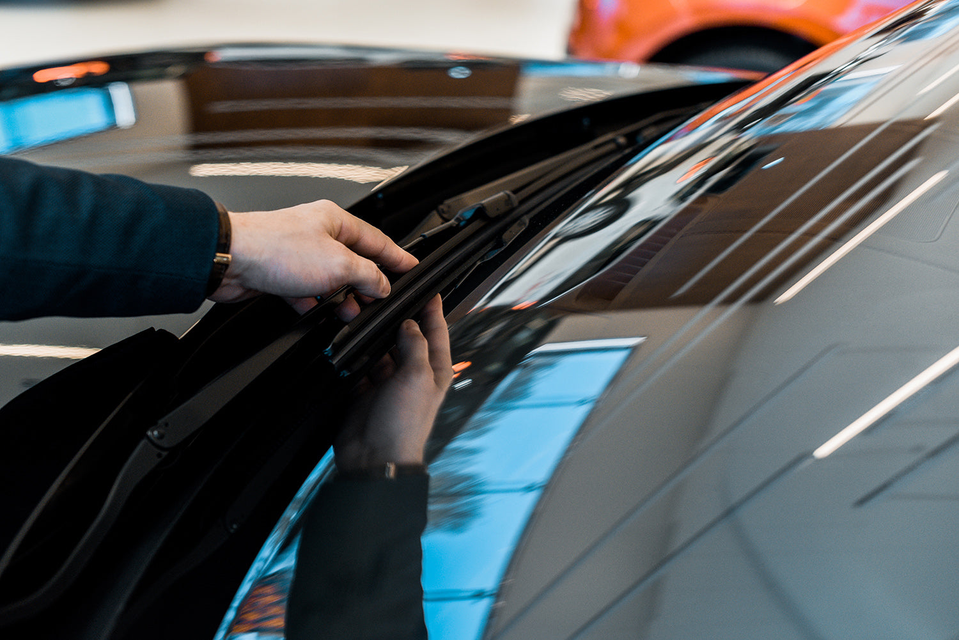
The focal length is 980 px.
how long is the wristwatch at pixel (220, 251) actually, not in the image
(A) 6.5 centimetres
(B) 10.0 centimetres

(A)

